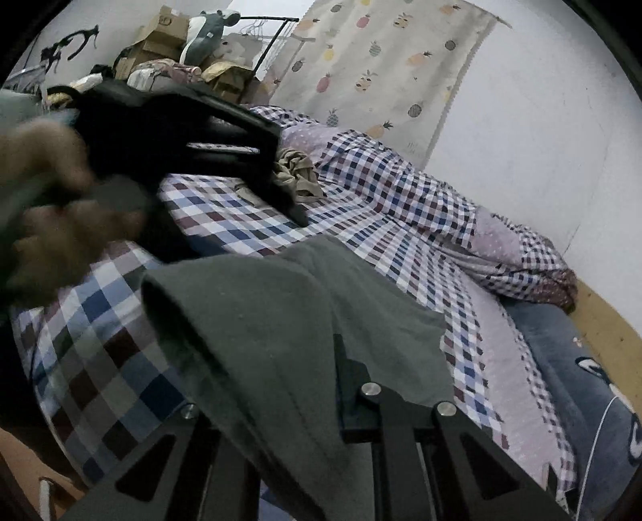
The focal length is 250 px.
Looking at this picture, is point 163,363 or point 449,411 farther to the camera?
point 163,363

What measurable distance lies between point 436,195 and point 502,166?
67.0cm

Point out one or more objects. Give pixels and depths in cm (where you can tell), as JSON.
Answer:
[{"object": "pineapple-print curtain", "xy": [384, 67]}, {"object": "sheet", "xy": [361, 200], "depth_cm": 86.1}, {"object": "tan garment", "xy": [297, 172]}, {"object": "rumpled checked quilt", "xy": [501, 240], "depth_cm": 73.9}]

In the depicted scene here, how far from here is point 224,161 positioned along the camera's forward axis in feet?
0.44

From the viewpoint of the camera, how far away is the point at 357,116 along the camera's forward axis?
3.875 ft

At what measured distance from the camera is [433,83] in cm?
94.4

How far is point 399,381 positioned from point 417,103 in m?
1.44

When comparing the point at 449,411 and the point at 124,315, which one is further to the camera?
the point at 124,315

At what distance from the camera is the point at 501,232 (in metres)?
0.75

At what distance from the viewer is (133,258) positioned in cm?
18.4

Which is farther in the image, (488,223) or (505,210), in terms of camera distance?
(505,210)

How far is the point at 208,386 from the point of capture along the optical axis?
0.07m

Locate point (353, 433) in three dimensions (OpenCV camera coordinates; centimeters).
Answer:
(1.1, 4.7, 6.3)

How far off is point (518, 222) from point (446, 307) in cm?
108.4

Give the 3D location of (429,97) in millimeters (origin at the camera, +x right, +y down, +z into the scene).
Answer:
(631, -1011, 987)

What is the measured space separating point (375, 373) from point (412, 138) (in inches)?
52.95

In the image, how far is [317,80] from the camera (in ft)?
3.84

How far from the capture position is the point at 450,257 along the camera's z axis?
82.2 centimetres
